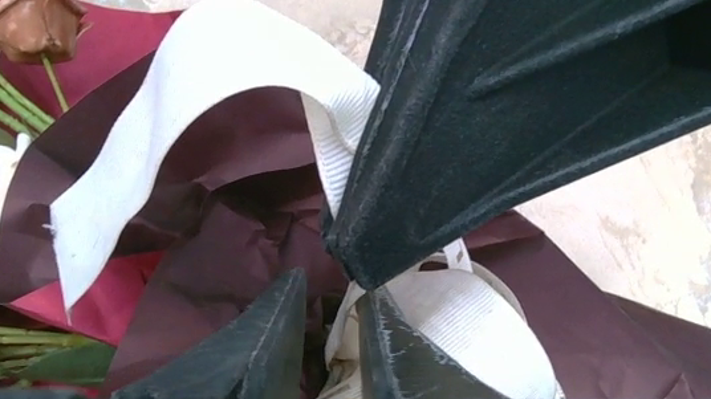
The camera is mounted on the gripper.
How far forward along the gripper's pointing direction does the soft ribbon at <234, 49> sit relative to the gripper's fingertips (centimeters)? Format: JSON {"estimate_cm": 1}
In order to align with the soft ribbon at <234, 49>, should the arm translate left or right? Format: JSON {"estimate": "left"}
